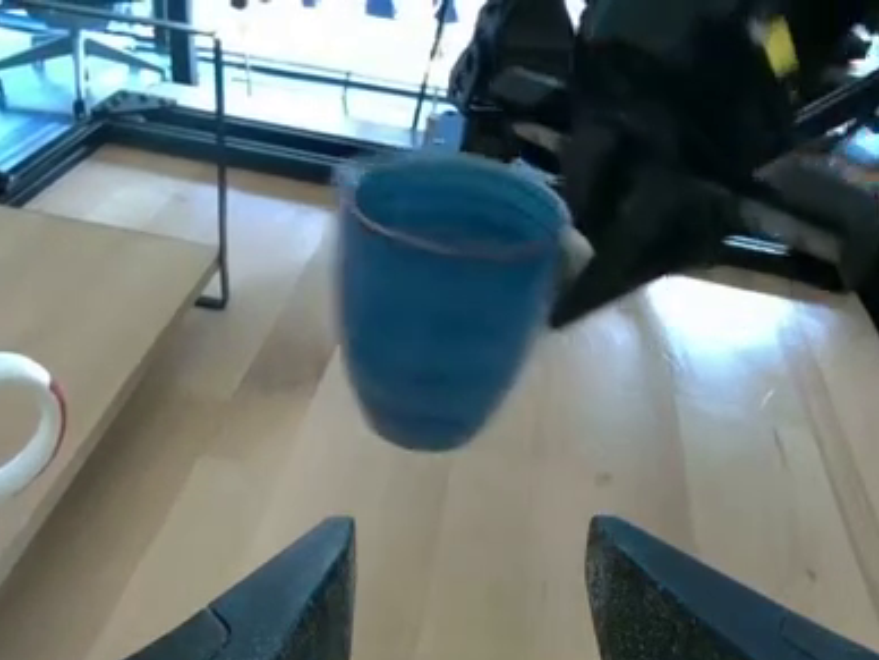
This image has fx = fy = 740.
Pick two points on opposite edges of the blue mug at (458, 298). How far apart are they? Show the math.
Actual size: about 12.3 cm
Endpoints: (458, 155), (458, 445)
Size in pixels = 445 - 155 = 290 px
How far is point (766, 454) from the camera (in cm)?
47.8
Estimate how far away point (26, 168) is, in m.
0.597
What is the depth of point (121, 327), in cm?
42.3
